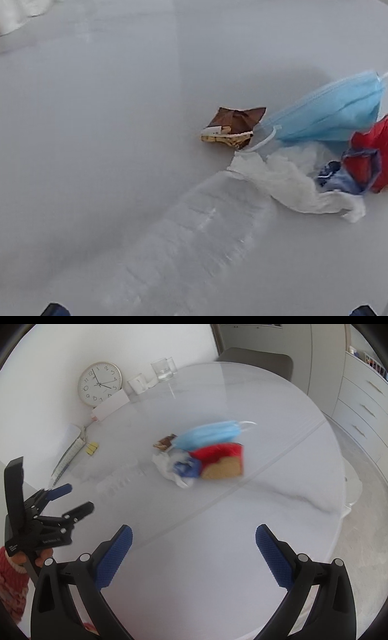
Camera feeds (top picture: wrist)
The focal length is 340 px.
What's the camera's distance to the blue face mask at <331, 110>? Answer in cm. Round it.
Approx. 28 cm
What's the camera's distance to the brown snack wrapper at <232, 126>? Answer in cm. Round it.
Approx. 31 cm
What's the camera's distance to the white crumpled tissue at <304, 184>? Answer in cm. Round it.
Approx. 25 cm
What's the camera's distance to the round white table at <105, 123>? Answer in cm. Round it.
Approx. 35 cm
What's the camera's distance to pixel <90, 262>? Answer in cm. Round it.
Approx. 25 cm
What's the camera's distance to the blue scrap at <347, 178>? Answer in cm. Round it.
Approx. 25 cm
